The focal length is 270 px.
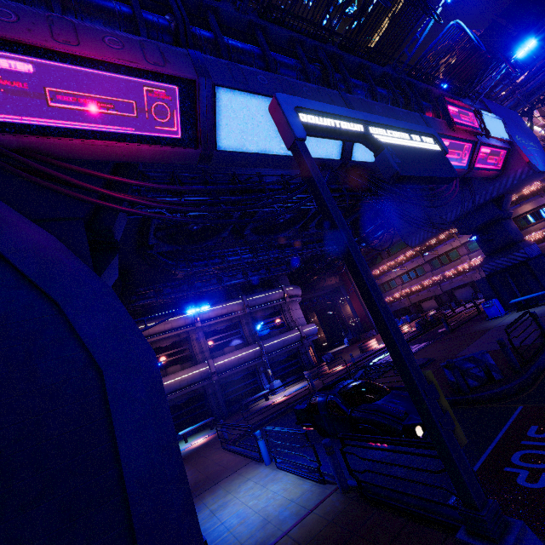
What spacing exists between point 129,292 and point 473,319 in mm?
26129

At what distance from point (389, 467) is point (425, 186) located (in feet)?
35.2

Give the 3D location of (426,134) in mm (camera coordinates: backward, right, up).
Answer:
(-6980, 3937, 3523)

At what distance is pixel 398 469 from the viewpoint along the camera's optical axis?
21.3 feet

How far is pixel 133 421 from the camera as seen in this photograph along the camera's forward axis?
4.23 metres

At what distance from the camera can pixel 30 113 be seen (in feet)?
15.7

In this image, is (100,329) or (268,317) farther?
(268,317)

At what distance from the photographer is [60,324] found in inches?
181

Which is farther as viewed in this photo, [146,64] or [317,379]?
[317,379]

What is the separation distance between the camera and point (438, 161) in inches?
255

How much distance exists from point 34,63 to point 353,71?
10714mm

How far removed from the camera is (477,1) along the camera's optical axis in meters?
73.5

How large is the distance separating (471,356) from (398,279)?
35.7m

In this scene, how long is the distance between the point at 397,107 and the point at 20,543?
1483cm

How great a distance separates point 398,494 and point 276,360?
21.8 m

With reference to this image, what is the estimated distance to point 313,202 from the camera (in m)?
13.7

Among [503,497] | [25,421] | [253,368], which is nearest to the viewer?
[25,421]

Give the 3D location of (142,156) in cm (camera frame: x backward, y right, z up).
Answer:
(-605, -288, 258)

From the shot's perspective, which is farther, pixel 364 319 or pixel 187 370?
pixel 364 319

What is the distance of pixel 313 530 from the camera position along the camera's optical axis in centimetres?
530

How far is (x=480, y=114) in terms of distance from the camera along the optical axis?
14547mm

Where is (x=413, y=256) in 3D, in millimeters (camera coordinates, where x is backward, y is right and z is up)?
(-39438, 20397, 2280)

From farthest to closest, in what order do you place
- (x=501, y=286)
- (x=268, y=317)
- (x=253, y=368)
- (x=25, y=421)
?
(x=268, y=317), (x=253, y=368), (x=501, y=286), (x=25, y=421)
